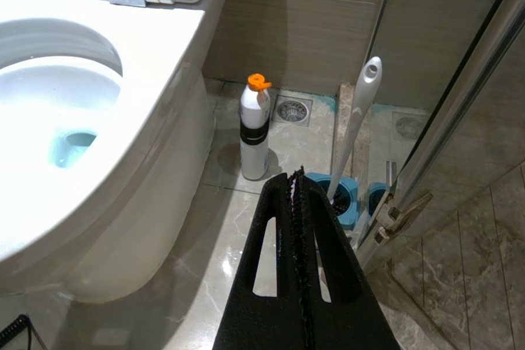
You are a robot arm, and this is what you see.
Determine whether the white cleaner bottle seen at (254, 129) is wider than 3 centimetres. Yes
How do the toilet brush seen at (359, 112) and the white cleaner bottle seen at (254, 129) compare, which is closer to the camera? The toilet brush
